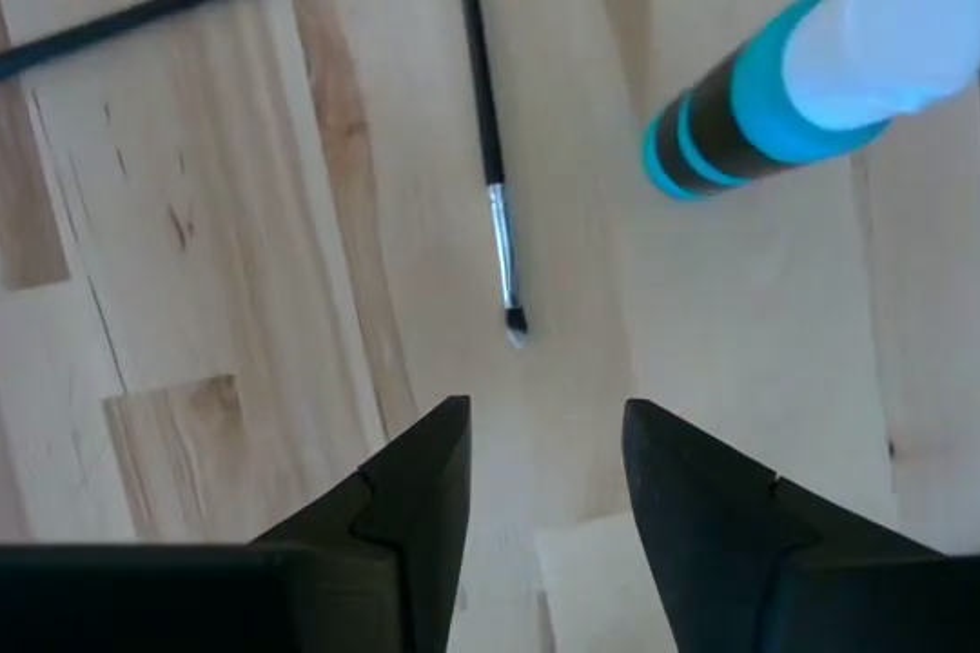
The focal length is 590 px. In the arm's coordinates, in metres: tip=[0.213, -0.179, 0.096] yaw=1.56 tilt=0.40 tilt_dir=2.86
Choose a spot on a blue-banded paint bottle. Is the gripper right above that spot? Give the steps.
Blue-banded paint bottle: at (850, 62)
Where the gripper would land: (493, 397)
Gap right in the image ~ 0.054 m
Gap up in the image ~ 0.068 m
Image right, in the arm's axes = (cos(yaw), sin(yaw)) = (cos(1.56), sin(1.56)) = (0.011, 1.000)
Image up, in the arm's axes = (-sin(yaw), cos(yaw)) = (-1.000, 0.011)
Move = gap right * image right + gap up * image up = 0.054 * (0.011, 1.000) + 0.068 * (-1.000, 0.011) = (-0.067, 0.055) m
New position = tip + move = (0.213, -0.179) + (-0.067, 0.055) = (0.146, -0.124) m
Distance to move = sqrt((-0.067)**2 + 0.055**2) = 0.087 m
Lined up (within 0.02 m)? 0.087 >= 0.02, so no
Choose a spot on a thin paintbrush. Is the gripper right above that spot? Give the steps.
Thin paintbrush: at (4, 64)
Where the gripper would land: (493, 397)
Gap right in the image ~ -0.154 m
Gap up in the image ~ 0.105 m
Image right, in the arm's axes = (cos(yaw), sin(yaw)) = (cos(1.56), sin(1.56)) = (0.011, 1.000)
Image up, in the arm's axes = (-sin(yaw), cos(yaw)) = (-1.000, 0.011)
Move = gap right * image right + gap up * image up = -0.154 * (0.011, 1.000) + 0.105 * (-1.000, 0.011) = (-0.107, -0.153) m
New position = tip + move = (0.213, -0.179) + (-0.107, -0.153) = (0.106, -0.332) m
Distance to move = sqrt((-0.107)**2 + (-0.153)**2) = 0.187 m
Lined up (within 0.02 m)? 0.187 >= 0.02, so no
